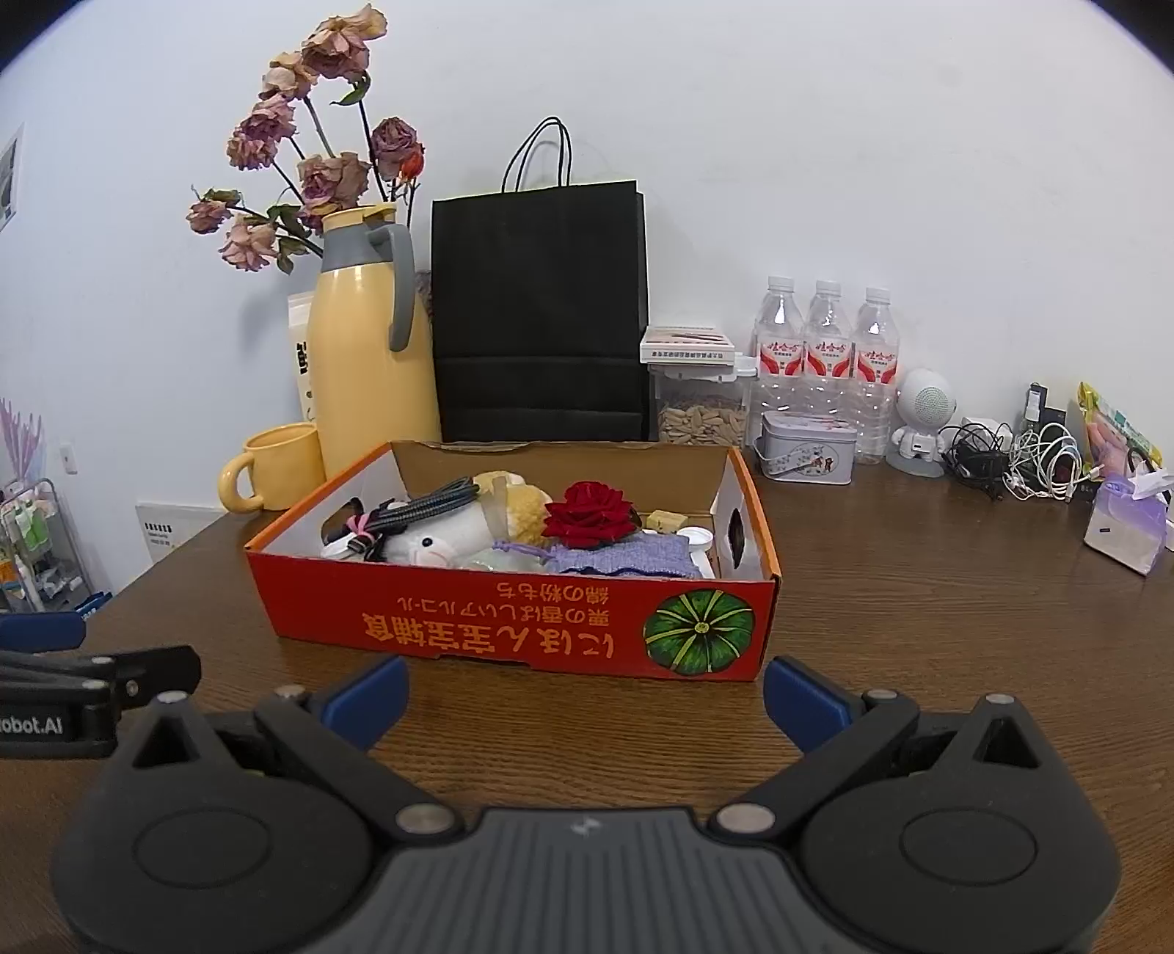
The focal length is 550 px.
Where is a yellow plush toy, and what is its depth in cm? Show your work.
Pixel: (527, 501)
Endpoints: (483, 505), (546, 510)
Size in the image = √((546 - 483)² + (510 - 505)²) = 63 px
True size ≈ 4.4 cm
Depth = focal length · true size / size in the image = 550 · 4.4 / 63 = 38.4 cm
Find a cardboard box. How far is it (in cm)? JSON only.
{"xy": [556, 624], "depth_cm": 29.3}
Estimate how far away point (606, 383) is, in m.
0.60
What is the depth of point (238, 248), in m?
0.47
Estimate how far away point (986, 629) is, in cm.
32.3
